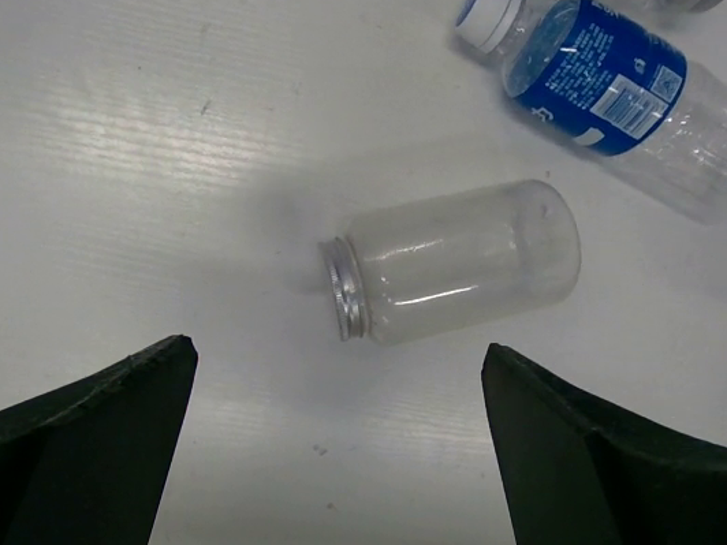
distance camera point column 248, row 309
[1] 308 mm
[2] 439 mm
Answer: [1]
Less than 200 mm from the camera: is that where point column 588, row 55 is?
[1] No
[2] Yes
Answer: [1]
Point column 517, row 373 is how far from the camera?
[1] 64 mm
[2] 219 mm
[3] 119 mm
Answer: [3]
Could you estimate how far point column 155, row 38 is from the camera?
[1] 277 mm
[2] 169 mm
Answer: [1]
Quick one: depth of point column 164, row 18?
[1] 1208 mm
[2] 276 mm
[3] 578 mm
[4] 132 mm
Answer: [2]
